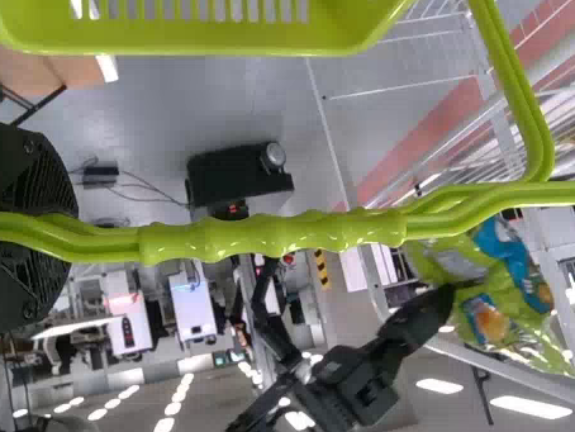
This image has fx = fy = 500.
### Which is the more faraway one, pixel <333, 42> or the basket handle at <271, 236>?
Pixel <333, 42> is the farther one.

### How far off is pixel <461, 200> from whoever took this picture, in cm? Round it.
19 centimeters, roughly.

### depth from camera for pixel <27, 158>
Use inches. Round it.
Maybe 7 inches.

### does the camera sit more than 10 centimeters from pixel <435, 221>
yep

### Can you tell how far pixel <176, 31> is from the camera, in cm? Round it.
About 36 centimeters.

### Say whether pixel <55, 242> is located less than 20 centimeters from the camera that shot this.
yep

